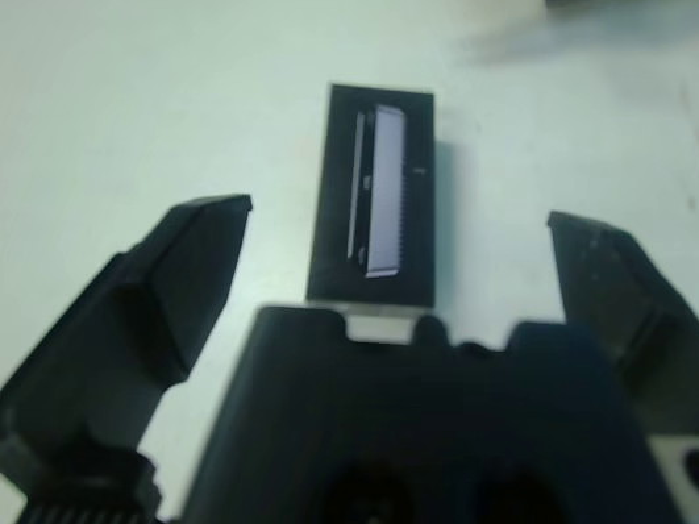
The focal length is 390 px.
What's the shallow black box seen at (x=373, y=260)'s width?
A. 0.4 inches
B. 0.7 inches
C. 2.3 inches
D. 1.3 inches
C. 2.3 inches
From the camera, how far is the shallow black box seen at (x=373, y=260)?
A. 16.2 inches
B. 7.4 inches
B. 7.4 inches
